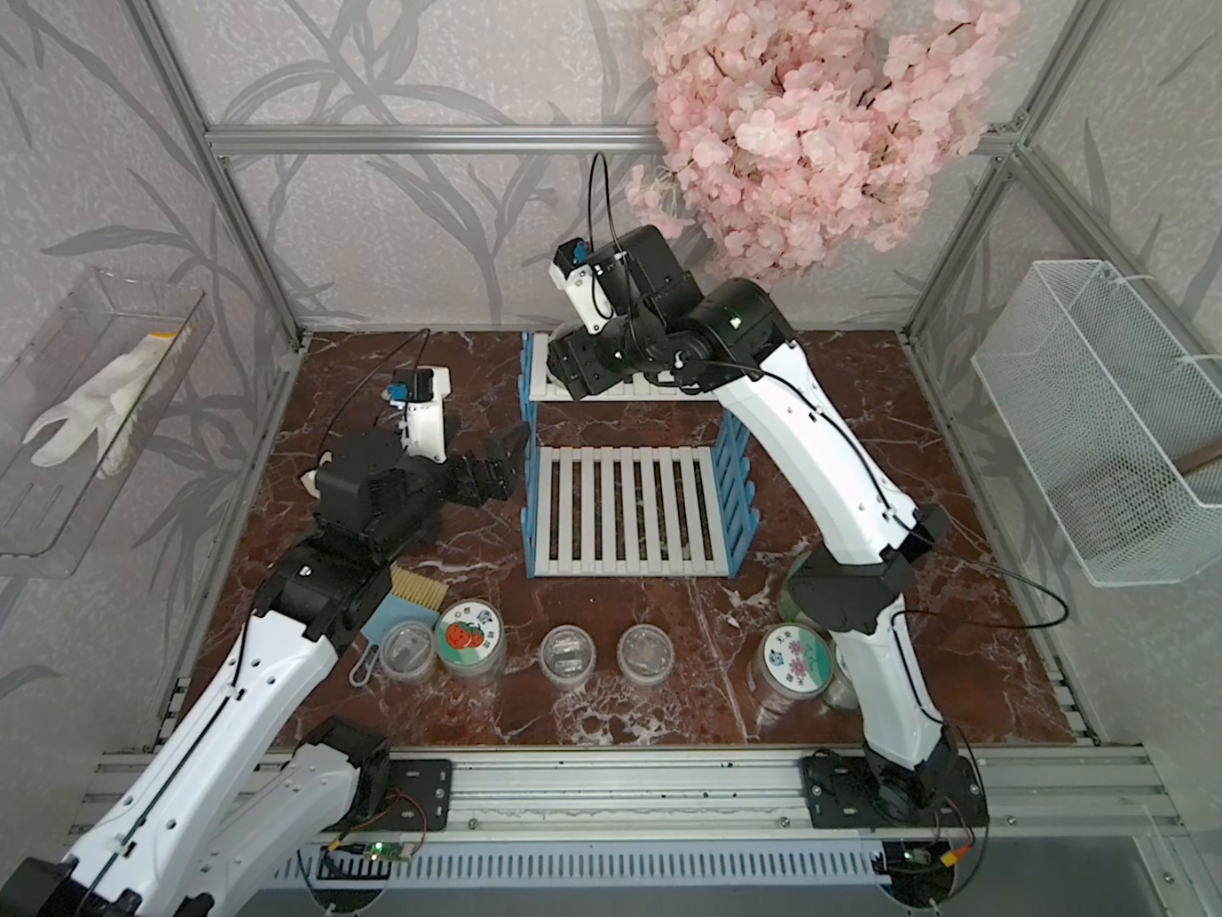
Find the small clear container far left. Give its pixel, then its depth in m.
(407, 651), 0.800 m
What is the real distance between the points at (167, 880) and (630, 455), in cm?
74.3
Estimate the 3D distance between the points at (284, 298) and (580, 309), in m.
0.772
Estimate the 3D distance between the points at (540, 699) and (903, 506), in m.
0.526
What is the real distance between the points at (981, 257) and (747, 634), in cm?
73.5
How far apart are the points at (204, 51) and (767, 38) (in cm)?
73.3
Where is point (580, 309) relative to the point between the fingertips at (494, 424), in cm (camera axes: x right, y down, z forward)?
9.5, -11.9, -7.4
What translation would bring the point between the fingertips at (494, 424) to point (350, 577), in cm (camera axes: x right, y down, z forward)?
-8.9, 11.0, -20.1
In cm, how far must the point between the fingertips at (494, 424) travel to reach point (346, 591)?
25.8
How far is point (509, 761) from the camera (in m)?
0.786
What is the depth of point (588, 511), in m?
0.973
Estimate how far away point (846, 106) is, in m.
0.659
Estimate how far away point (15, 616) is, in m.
0.667
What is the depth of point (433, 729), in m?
0.800
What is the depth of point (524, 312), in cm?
124.4
